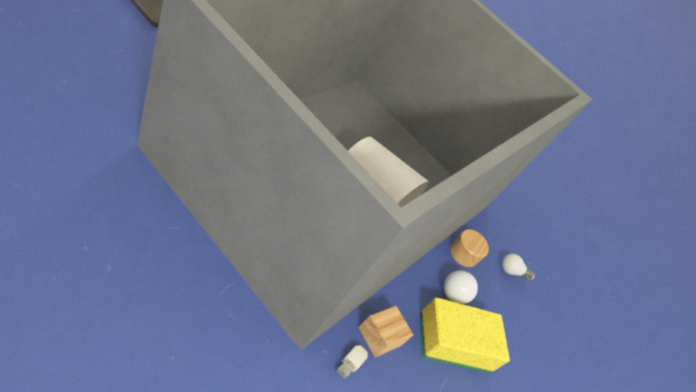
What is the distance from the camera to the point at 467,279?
64.0cm

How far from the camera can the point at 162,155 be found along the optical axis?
58.2 centimetres

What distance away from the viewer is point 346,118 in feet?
2.620

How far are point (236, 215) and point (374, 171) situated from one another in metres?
0.191

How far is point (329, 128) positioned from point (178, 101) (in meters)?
0.283

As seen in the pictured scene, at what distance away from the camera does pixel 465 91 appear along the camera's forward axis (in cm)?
75.2

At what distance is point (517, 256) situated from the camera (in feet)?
2.372

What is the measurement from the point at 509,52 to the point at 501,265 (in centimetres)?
28.4

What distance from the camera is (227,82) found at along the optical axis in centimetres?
46.1

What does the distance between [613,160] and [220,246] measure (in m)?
0.834

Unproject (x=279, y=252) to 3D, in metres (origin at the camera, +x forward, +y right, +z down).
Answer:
(0.501, -0.064, 0.053)

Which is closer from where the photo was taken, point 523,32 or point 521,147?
point 521,147

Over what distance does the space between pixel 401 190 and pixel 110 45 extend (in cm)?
42.4

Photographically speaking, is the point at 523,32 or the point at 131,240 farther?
the point at 523,32

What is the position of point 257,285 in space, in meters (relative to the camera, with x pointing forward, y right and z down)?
(0.549, -0.093, 0.092)

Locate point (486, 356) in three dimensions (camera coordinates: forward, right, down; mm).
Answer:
(586, 151, 175)

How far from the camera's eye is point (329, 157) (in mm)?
411

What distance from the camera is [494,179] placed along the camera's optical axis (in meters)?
0.575

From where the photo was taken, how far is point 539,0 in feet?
4.808

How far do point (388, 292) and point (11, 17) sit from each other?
573 mm
